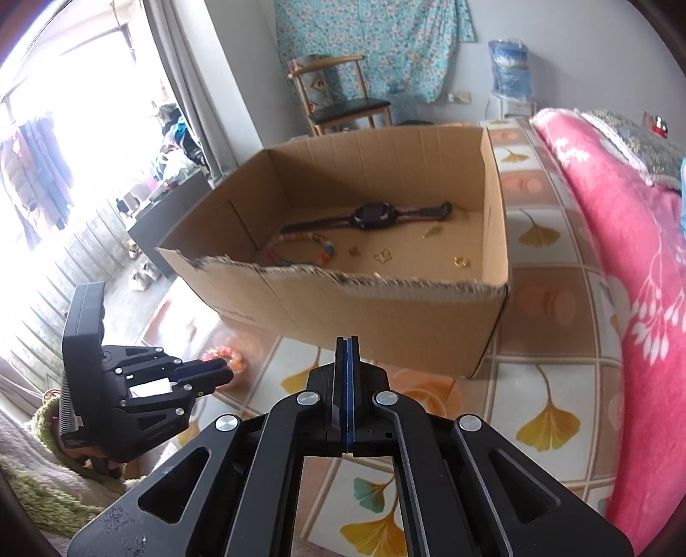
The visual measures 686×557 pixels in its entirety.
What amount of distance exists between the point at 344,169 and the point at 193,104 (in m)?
1.611

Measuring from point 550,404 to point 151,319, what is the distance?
0.495 meters

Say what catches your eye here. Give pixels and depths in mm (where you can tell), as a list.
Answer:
- coloured bead bangle (300, 252)
- gold ring (461, 261)
- pink blanket (622, 256)
- dark wristwatch (373, 216): 308 mm

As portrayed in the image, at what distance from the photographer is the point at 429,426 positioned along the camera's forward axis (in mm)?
67

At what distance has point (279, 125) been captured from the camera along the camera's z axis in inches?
60.10

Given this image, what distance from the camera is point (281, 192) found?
379 millimetres

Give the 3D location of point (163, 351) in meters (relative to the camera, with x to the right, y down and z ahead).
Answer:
(-0.183, 0.068, 0.202)

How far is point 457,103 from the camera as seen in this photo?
1.366 m

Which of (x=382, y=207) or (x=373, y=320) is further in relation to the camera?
(x=382, y=207)

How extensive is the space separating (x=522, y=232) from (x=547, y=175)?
0.148 meters

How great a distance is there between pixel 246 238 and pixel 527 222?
0.353 metres

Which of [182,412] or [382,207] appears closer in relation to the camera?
[182,412]

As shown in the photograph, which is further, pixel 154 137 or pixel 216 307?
pixel 154 137

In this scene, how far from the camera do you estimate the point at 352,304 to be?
142 millimetres

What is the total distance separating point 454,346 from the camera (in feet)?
0.458

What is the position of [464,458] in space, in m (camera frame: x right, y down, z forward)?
(0.031, 0.048, 0.055)

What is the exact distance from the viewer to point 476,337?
12.5 cm

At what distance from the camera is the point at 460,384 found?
0.571 feet
